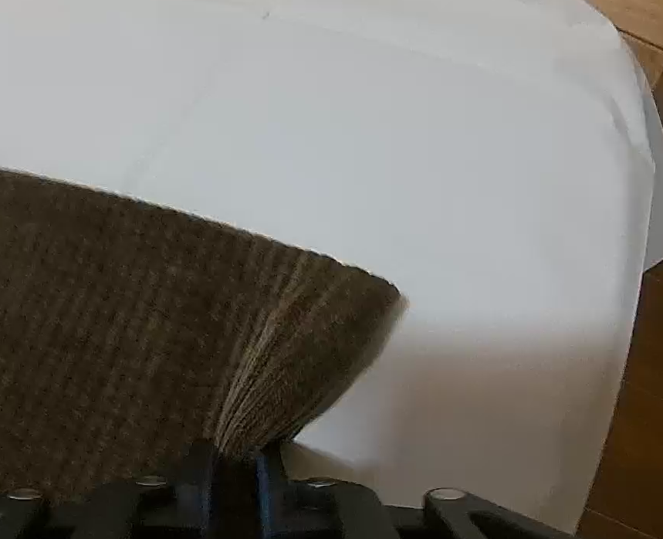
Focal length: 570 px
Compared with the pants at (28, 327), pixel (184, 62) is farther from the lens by 74 mm.
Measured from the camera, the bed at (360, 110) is 233 mm away.
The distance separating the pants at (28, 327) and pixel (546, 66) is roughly 244 mm.
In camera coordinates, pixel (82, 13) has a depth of 287 mm.
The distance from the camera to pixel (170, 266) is 190 mm.
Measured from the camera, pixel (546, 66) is 243 mm away.
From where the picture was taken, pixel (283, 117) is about 232 mm away.
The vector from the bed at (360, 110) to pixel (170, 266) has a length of 102 mm.
